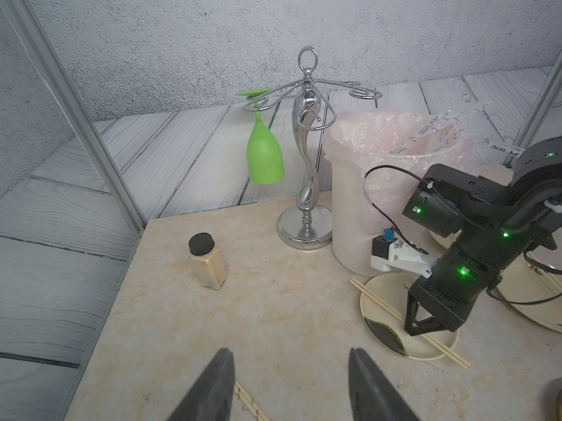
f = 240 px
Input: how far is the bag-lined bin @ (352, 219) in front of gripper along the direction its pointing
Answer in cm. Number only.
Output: 29.4
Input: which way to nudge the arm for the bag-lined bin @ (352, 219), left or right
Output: right
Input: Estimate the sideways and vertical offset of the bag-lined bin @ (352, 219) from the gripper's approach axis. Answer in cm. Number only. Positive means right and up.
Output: (11.4, -8.6)
